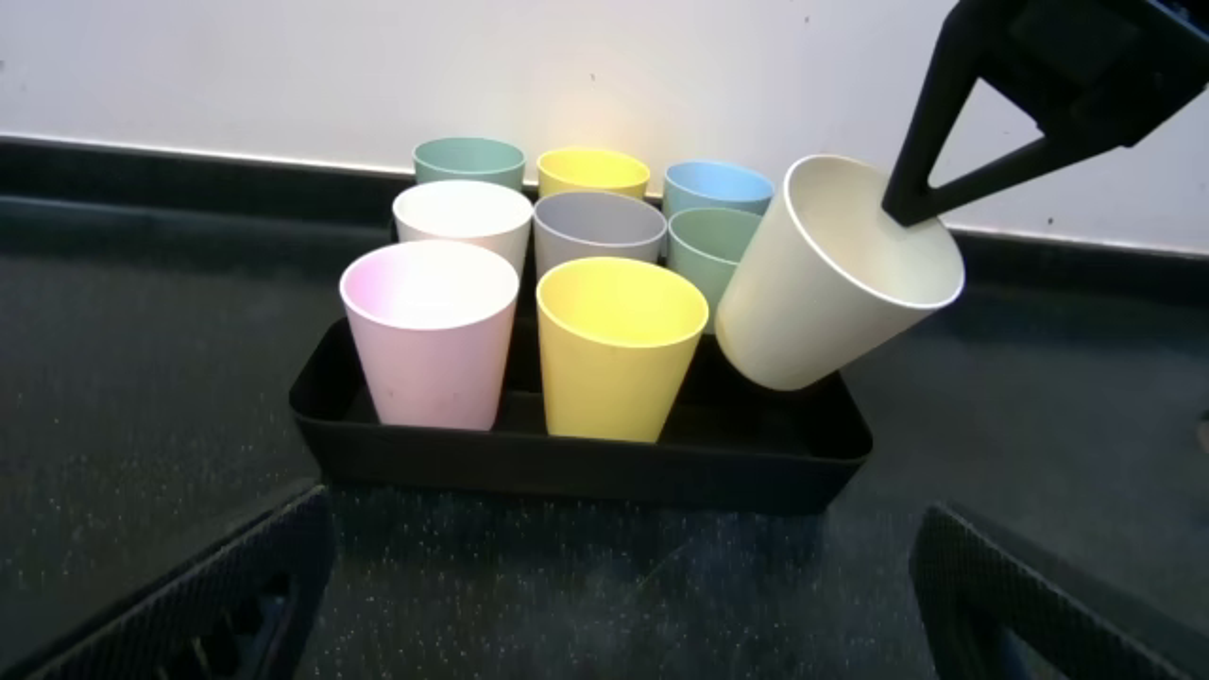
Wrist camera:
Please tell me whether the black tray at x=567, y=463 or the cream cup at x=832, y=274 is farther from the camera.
the black tray
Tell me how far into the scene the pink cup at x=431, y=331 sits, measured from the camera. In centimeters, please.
23.9 centimeters
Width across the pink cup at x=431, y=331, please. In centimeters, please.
6.5 centimeters
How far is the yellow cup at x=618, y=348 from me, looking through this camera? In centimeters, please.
24.5 centimeters
